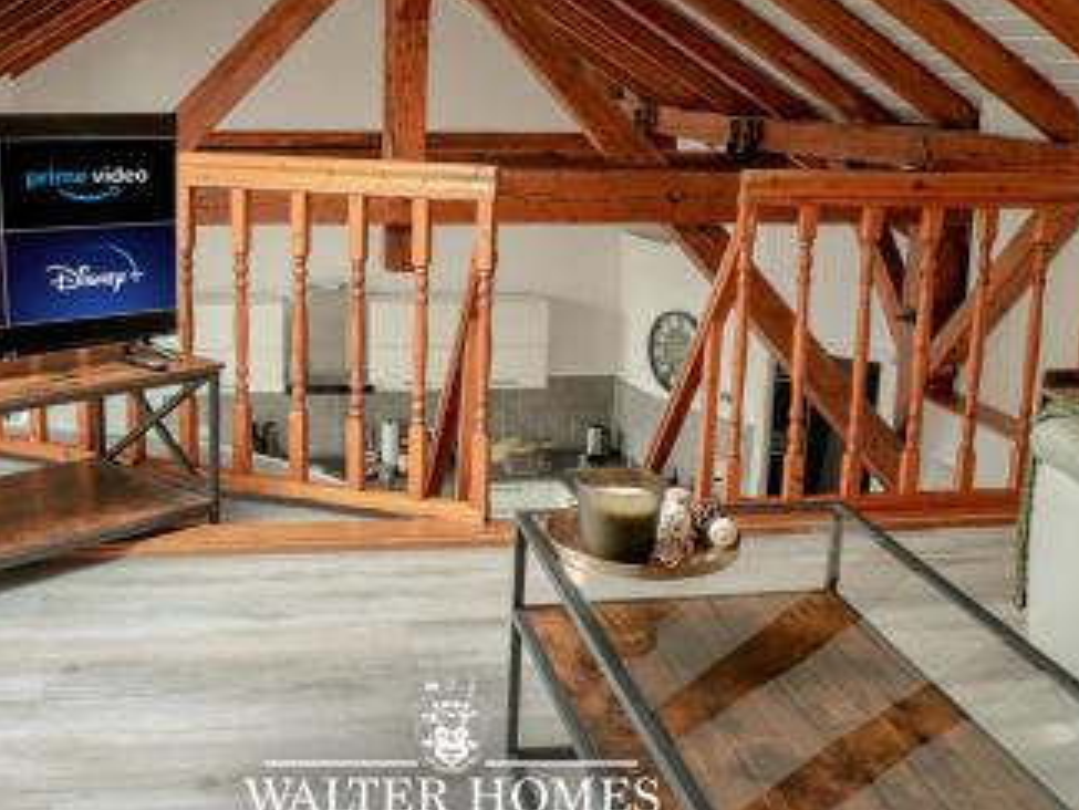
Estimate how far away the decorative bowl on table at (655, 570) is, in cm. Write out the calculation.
Endpoints: (541, 522), (737, 557)
Physical size ≈ 34.1 cm
Size in pixels = √((737 - 541)² + (557 - 522)²) = 199 px
Focal length ≈ 1310 px
Distance = focal length × physical size / size in pixels = 1310 × 34.1 / 199 = 224.5 cm
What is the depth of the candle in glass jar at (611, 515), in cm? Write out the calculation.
Endpoints: (616, 467), (616, 563)
Physical size ≈ 16.4 cm
Size in pixels = 563 - 467 = 96 px
Distance = focal length × physical size / size in pixels = 1310 × 16.4 / 96 = 223.8 cm
